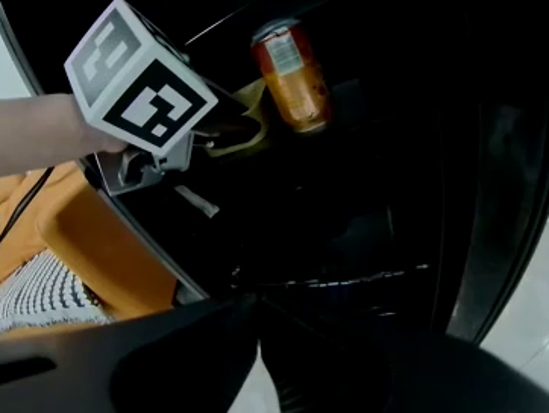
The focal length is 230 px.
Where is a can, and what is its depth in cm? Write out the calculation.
Location: (290, 76)
Endpoints: (268, 89), (319, 66)
Apparent size = √((319 - 268)² + (89 - 66)²) = 56 px
Actual size ≈ 5.7 cm
Distance = focal length · actual size / apparent size = 230 · 5.7 / 56 = 23.4 cm
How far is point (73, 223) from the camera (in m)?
0.41
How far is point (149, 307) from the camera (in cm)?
51.1
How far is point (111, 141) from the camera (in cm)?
17.7
